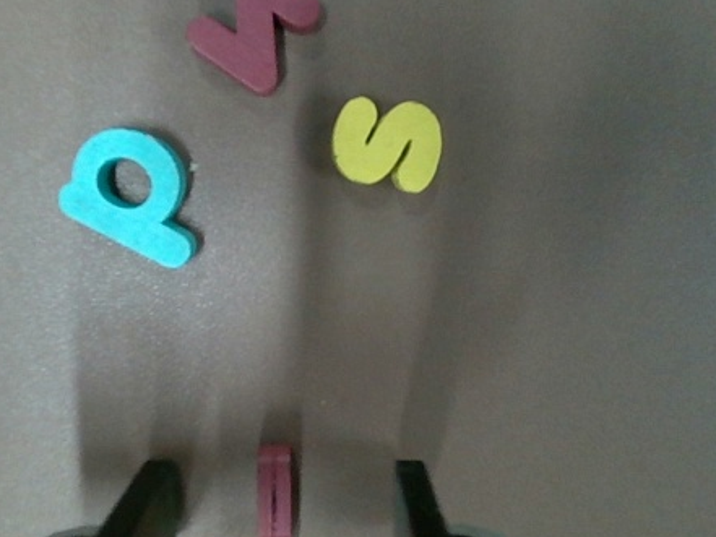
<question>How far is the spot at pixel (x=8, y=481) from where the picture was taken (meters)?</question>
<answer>0.148 m</answer>
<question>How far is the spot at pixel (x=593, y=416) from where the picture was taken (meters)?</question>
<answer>0.161 m</answer>
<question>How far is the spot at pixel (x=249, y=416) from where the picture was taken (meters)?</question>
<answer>0.152 m</answer>
